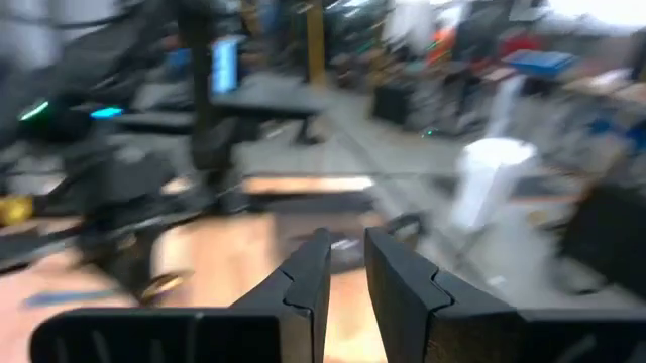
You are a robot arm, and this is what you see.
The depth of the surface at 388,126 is 4.78 m.
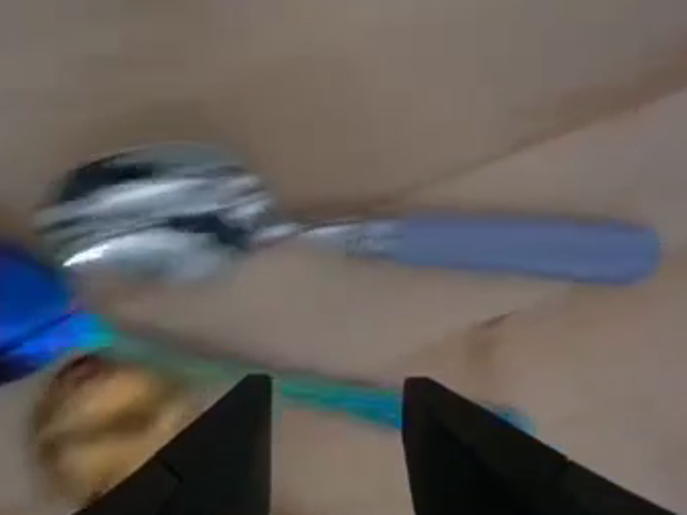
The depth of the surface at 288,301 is 0.18 m.
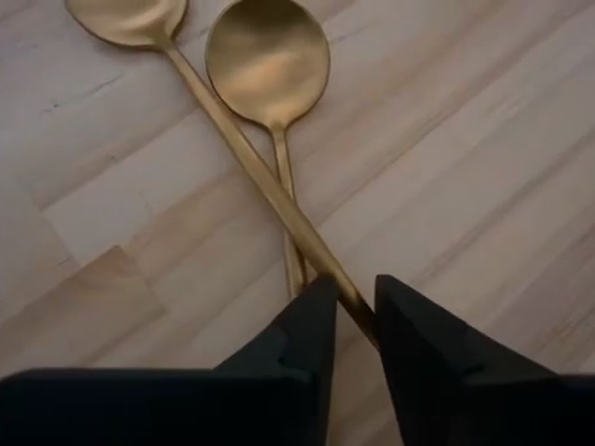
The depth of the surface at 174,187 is 0.12 m.
